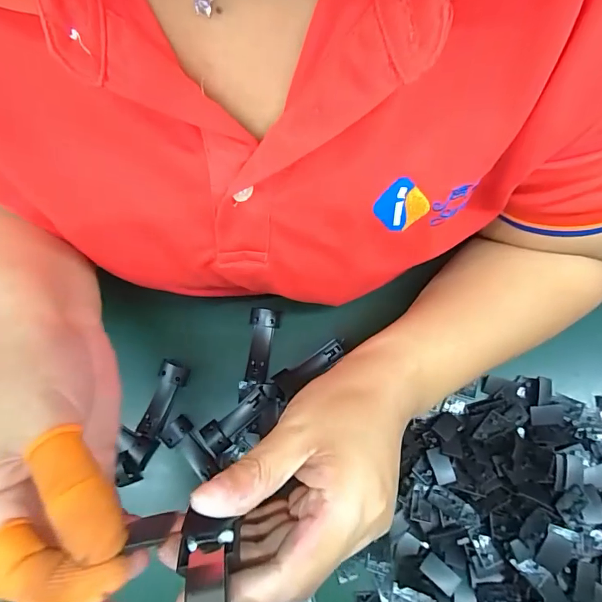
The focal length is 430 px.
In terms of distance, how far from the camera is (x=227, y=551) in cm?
15.9

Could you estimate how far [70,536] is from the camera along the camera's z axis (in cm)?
14.1

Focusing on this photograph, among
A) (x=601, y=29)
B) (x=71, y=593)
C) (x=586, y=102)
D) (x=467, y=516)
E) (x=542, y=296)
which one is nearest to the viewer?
(x=71, y=593)

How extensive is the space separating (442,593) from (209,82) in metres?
0.349

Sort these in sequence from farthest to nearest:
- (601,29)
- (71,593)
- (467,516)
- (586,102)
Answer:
(467,516) > (586,102) > (601,29) > (71,593)

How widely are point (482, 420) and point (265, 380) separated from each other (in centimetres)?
17.0

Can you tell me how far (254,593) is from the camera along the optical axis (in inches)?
6.00

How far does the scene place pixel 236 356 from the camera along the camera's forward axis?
1.186 ft

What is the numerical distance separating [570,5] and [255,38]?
113 mm

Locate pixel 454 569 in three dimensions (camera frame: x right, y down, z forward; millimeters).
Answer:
(108, 192, 309)

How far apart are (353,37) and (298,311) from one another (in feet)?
0.748

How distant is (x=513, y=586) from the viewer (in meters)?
0.304

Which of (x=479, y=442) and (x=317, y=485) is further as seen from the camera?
(x=479, y=442)

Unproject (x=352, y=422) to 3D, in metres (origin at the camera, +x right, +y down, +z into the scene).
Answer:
(0.022, 0.054, 0.191)

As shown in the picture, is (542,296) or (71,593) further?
(542,296)

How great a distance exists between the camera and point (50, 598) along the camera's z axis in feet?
0.448

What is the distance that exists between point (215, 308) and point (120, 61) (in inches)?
8.70

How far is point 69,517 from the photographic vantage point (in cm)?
14.3

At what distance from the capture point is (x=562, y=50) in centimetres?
16.9

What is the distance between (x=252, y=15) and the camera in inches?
7.02

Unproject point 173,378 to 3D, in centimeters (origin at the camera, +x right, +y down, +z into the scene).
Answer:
(-10.5, 6.4, 34.3)

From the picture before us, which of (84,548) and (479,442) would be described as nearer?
(84,548)

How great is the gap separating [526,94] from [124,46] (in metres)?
0.158
